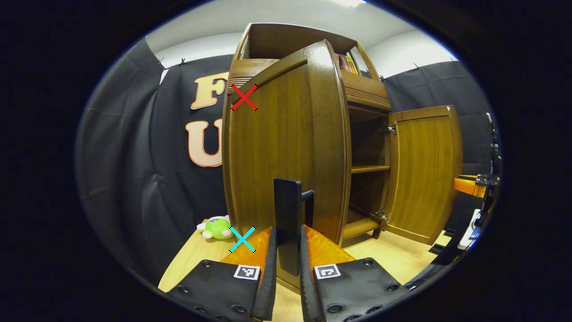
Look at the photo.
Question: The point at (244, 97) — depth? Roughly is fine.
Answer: 26 cm.

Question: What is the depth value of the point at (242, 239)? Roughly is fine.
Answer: 32 cm.

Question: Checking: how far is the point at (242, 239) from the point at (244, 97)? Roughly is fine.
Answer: 39 cm.

